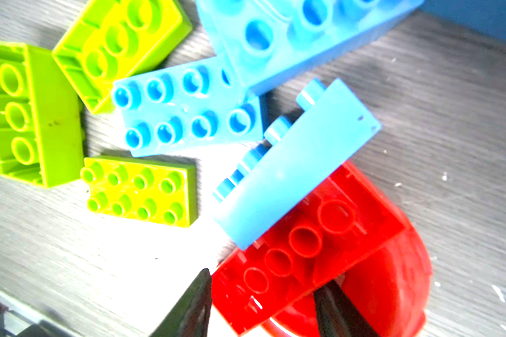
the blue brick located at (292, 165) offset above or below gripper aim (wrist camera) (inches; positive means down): -2
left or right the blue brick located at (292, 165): right
